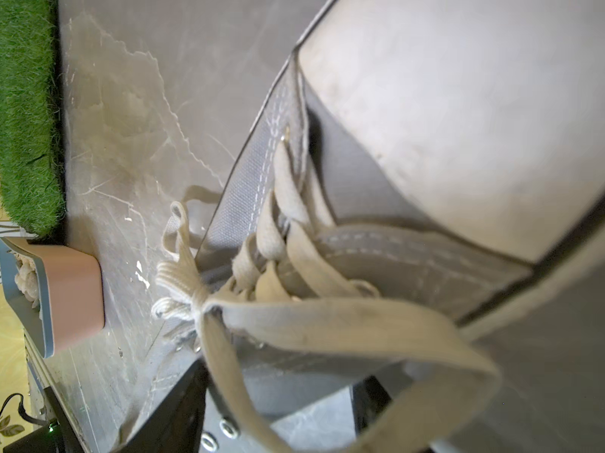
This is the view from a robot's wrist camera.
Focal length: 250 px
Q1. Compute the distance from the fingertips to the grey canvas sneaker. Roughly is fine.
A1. 102 mm

